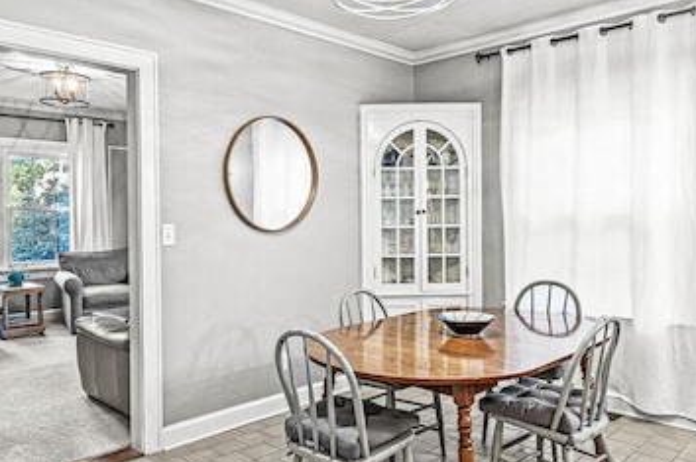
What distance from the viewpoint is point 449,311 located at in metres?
3.10

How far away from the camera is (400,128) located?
4495mm

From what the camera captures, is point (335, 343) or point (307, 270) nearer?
point (335, 343)

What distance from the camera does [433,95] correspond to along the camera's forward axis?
4.86 meters

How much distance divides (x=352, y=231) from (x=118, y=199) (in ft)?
15.4

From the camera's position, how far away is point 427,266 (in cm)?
451

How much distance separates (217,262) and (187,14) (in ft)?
4.76

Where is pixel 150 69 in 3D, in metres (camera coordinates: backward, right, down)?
(-3.22, -1.08, -0.88)

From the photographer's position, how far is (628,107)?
3699 mm

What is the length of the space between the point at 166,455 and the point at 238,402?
23.1 inches

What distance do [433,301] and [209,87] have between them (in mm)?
2221

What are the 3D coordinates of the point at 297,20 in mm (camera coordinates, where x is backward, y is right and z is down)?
(-3977, -337, -1400)

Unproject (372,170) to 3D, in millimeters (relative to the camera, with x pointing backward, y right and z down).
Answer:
(-4508, 181, -457)

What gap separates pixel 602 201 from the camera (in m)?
3.84

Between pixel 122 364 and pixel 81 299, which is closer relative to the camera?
pixel 122 364

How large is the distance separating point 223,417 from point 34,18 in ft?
7.82

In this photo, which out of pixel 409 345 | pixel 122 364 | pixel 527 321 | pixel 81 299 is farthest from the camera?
pixel 81 299

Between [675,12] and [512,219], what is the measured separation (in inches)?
62.0

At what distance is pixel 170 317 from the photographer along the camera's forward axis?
3.33 meters

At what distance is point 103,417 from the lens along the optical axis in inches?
151

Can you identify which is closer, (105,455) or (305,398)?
(105,455)

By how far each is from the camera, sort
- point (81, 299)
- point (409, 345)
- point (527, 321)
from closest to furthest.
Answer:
point (409, 345) < point (527, 321) < point (81, 299)

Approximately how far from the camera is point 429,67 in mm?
4882
